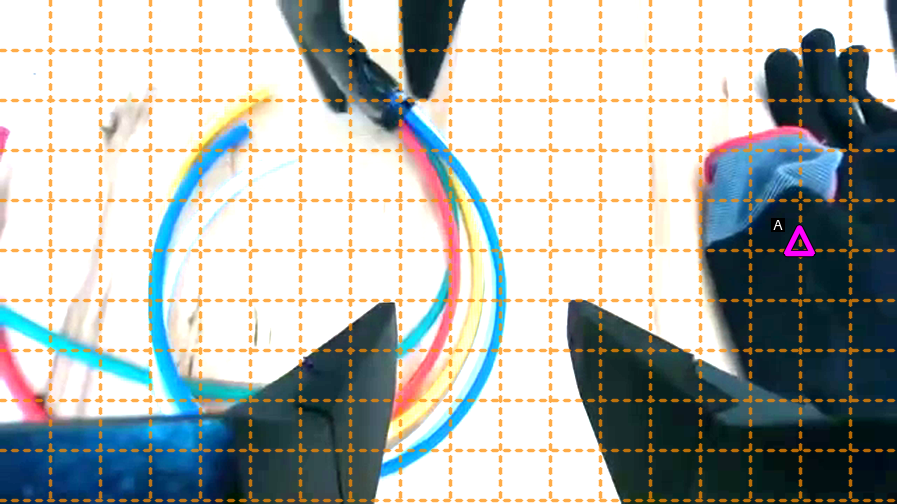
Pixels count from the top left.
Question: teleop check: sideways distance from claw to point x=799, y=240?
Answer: 15.4 centimeters to the right

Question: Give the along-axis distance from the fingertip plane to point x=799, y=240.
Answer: 10.2 centimeters

